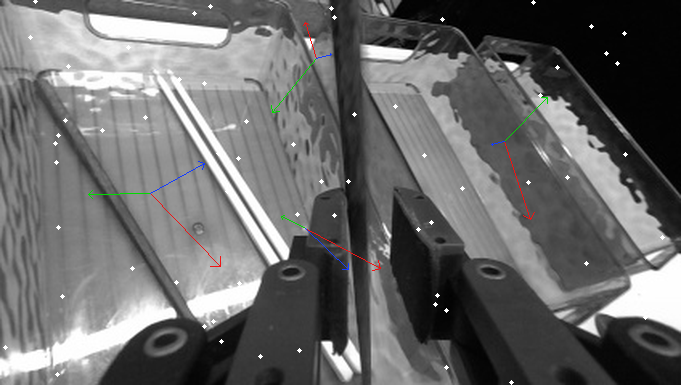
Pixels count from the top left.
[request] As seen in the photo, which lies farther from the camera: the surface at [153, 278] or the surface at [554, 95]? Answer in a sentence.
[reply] Between the surface at [554, 95] and the surface at [153, 278], the one that lies farther from the camera is the surface at [554, 95].
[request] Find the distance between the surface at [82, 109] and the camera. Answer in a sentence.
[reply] The surface at [82, 109] appears at a camera distance of 0.219 m.
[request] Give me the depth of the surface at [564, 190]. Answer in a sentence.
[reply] Measured from the camera, the surface at [564, 190] is 0.274 m away.
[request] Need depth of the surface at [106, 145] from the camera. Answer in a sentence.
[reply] The surface at [106, 145] appears at a camera distance of 0.214 m.
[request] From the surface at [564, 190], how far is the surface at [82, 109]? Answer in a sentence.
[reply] The distance of the surface at [564, 190] from the surface at [82, 109] is about 0.349 m.
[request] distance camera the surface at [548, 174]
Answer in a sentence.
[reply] The surface at [548, 174] has a depth from the camera of 0.283 m.
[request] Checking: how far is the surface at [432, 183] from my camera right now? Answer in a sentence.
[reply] The distance from the camera to the surface at [432, 183] is 0.324 m.
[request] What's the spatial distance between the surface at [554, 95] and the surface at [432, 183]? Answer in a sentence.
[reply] The 3D distance between the surface at [554, 95] and the surface at [432, 183] comes to 0.254 m.
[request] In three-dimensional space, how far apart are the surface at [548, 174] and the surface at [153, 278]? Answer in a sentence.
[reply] In the real scene, the surface at [548, 174] and the surface at [153, 278] are separated by 0.294 m, point to point.
